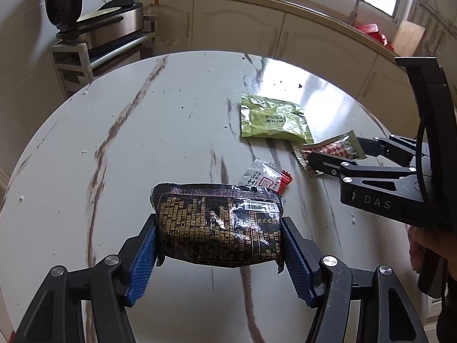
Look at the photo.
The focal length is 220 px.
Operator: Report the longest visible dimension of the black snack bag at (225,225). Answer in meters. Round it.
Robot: Around 0.06 m, longest side.
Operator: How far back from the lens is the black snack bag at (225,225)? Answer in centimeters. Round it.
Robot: I'd estimate 10 cm.
